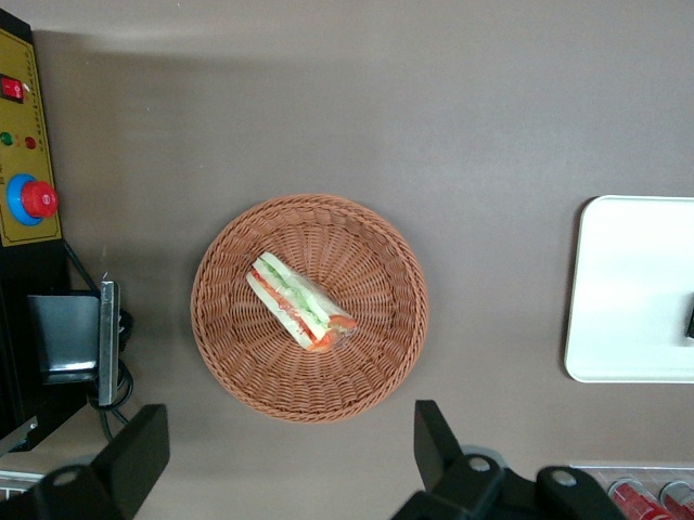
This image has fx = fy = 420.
Which would leave more of the scene visible when the robot holds it up to its camera, the sandwich near (301, 308) or the reddish-brown basket near (323, 235)?
The sandwich.
Is it a mistake to try to cover the reddish-brown basket near (323, 235) with a cloth cut exactly to the outline of the sandwich near (301, 308)?
Yes.
